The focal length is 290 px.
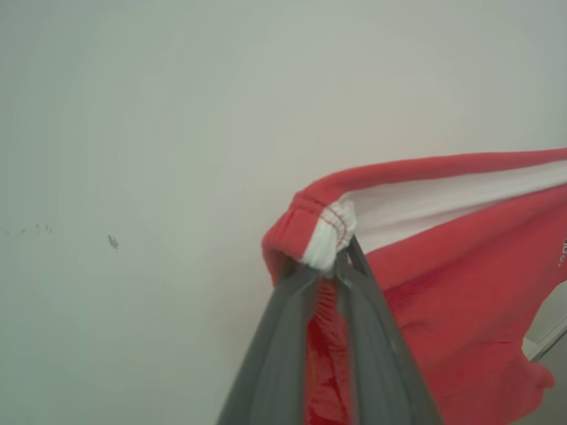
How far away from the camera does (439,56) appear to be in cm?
26.1

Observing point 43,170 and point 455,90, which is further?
point 455,90

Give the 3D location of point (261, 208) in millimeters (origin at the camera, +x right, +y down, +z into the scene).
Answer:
(-16, -3, 222)

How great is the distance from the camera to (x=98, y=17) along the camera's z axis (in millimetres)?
157

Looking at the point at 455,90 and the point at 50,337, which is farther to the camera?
the point at 455,90

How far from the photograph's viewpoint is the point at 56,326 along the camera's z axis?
182 millimetres

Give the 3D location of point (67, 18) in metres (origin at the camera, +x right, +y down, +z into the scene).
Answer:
(-0.108, -0.098, 0.152)

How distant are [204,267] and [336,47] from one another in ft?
0.63

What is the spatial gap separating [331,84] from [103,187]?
171 millimetres

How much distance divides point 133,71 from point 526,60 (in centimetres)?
46.3

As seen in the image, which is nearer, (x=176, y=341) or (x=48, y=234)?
(x=48, y=234)

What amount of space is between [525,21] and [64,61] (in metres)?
0.48

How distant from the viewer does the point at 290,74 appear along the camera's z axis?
20.6cm

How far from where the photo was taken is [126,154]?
177 millimetres

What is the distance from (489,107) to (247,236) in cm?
33.2

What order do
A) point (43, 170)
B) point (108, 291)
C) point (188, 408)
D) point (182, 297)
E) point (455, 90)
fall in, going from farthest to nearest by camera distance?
1. point (455, 90)
2. point (188, 408)
3. point (182, 297)
4. point (108, 291)
5. point (43, 170)

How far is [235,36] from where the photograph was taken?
0.19 metres

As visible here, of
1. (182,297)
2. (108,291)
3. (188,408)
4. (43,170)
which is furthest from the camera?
(188,408)

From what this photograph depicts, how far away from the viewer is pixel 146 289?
200 mm

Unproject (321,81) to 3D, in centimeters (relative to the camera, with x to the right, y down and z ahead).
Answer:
(2.9, -9.9, 21.7)

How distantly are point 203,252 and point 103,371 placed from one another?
0.345ft

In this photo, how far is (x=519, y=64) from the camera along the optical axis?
342 mm

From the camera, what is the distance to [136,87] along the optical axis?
0.17m
